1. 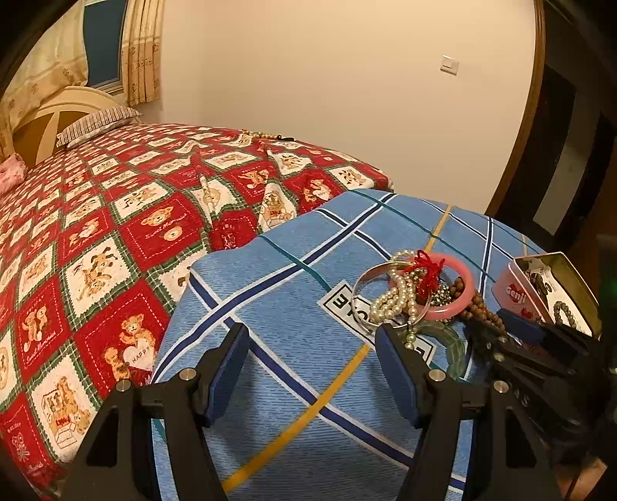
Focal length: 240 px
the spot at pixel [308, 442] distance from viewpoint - 10 cm
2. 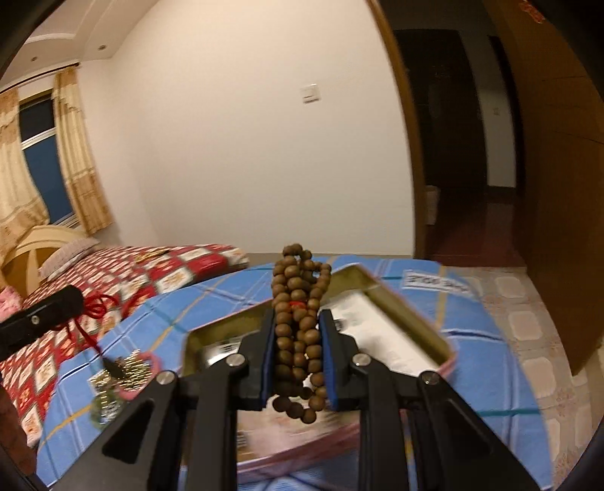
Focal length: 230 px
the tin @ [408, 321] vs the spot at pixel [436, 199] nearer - The tin @ [408, 321]
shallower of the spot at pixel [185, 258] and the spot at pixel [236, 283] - The spot at pixel [236, 283]
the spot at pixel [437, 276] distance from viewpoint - 24 cm
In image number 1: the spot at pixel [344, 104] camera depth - 111 cm
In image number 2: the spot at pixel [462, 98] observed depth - 151 cm
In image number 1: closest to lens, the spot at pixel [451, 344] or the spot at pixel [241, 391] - The spot at pixel [241, 391]
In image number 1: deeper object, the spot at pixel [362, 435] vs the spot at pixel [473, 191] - The spot at pixel [473, 191]
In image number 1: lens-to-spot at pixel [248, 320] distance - 13 cm
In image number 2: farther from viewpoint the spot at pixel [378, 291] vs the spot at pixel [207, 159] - The spot at pixel [207, 159]
